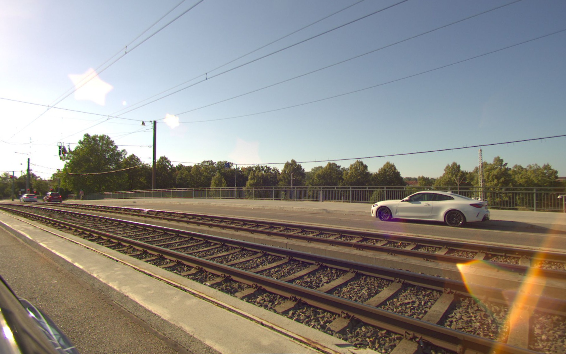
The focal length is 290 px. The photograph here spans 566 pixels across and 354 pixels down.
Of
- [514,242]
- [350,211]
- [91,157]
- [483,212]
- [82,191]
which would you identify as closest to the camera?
[514,242]

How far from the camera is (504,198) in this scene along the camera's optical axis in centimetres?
6515

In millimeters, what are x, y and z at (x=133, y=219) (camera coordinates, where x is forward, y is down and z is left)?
(11422, 1645, 5642)

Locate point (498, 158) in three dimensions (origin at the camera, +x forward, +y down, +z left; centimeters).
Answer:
(6884, -403, -5151)

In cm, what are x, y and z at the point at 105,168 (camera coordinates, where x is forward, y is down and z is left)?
(6714, -158, 3948)

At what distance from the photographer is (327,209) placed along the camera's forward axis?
58.2 ft

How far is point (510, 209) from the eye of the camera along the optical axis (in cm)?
1541

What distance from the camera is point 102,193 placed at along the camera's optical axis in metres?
54.8

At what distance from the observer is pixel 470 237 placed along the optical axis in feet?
29.5

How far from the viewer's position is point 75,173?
6345cm

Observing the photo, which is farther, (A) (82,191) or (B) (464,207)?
(A) (82,191)

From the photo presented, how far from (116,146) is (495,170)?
88.7m

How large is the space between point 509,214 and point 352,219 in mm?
7048

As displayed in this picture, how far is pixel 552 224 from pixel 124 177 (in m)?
72.0

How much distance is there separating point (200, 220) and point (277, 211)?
6.99 meters

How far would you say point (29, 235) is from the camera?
755 centimetres

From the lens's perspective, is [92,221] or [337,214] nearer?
[92,221]

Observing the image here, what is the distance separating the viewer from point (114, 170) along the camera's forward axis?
64016mm

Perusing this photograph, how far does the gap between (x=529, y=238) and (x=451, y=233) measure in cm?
199

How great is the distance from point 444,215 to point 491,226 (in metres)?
1.80

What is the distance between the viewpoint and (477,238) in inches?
342

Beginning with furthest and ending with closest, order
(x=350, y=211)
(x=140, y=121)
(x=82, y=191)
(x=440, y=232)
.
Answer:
(x=82, y=191) > (x=140, y=121) > (x=350, y=211) > (x=440, y=232)
